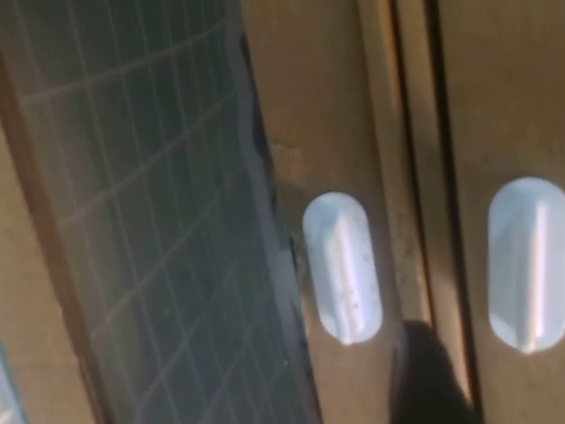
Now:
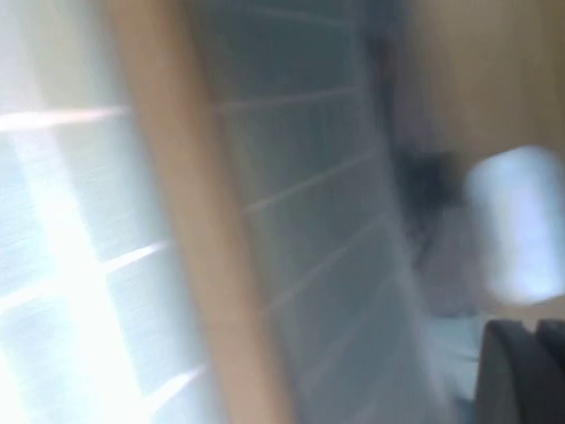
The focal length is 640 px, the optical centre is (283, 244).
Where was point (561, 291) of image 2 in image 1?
[368, 337]
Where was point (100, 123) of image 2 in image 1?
out of view
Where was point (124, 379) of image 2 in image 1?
out of view
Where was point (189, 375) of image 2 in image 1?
[3, 420]
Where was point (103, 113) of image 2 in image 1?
out of view
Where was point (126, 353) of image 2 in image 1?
out of view
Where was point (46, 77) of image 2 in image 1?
out of view
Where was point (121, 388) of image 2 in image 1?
out of view
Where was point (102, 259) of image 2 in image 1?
out of view
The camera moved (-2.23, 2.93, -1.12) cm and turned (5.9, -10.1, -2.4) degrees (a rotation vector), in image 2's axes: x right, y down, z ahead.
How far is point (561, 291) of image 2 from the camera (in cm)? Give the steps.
Same point in image 1: (368, 337)
Lens distortion: small
Corrected for the turn = (368, 337) rotated by (-5.9, 10.1, 2.4) degrees = (484, 417)
Disparity in y = 417 - 291 = 126 px
Pixels from centre = 417 - 244 = 173 px
Depth = (focal length · move down - pixels from centre · move ahead) / disparity = (640 · 2.93 - 173 · (-1.12)) / 126 = (1875.2 - (-193.76)) / 126 = 2068.96 / 126 = 16.4 cm
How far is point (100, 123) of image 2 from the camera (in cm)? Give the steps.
Same point in image 1: out of view, so can't triangulate
Estimated depth ≈ 20.3 cm
